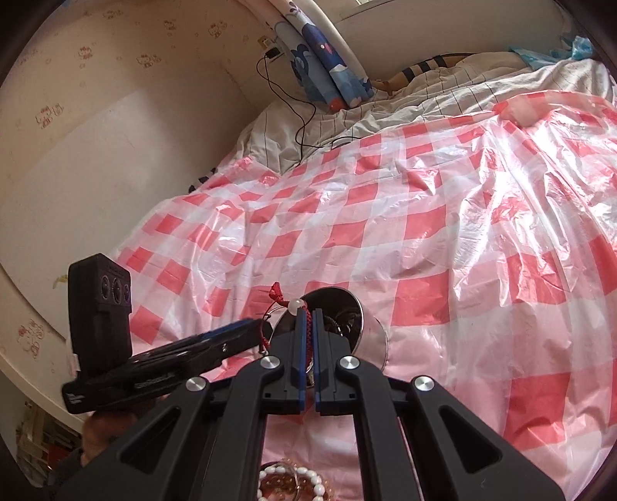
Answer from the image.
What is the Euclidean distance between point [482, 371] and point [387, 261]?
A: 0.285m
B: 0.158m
B: 0.158m
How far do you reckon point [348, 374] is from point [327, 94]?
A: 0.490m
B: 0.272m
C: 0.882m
C: 0.882m
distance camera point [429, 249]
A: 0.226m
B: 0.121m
A: 0.226m
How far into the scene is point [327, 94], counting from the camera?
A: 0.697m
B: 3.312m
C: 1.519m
A: 0.697m
